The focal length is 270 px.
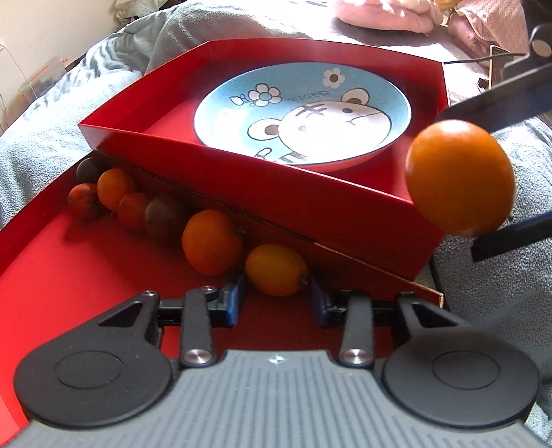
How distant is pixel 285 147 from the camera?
0.233 m

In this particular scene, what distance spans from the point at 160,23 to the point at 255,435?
0.827m

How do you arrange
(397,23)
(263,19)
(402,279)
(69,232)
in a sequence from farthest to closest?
1. (397,23)
2. (263,19)
3. (69,232)
4. (402,279)

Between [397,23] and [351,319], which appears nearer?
[351,319]

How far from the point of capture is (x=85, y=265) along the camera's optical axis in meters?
0.178

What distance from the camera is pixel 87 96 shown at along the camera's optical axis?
1.153 feet

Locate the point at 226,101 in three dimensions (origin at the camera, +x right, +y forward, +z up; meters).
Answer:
(-0.056, 0.275, 0.137)

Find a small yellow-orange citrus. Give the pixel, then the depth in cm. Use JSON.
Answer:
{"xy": [276, 269], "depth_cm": 14.1}

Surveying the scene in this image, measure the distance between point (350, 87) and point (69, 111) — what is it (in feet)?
1.382

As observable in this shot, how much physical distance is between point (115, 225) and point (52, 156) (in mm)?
176

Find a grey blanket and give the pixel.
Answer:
(45, 122)

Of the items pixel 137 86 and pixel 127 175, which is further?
pixel 137 86

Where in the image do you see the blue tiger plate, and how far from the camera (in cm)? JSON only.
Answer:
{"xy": [303, 113], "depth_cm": 26.8}

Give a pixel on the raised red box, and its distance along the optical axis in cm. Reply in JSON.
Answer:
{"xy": [264, 190], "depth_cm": 14.6}

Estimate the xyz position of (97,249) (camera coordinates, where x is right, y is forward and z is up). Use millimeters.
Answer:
(-148, 187, -23)

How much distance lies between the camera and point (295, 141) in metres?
0.238

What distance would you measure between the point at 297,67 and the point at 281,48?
0.038 m

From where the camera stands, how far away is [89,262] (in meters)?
0.180

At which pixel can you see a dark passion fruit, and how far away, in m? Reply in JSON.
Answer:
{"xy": [165, 216], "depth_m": 0.172}

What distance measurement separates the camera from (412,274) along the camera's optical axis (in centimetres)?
13.6

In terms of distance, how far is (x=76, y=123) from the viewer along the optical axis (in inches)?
12.29

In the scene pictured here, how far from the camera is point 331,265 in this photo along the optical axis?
15.8 centimetres
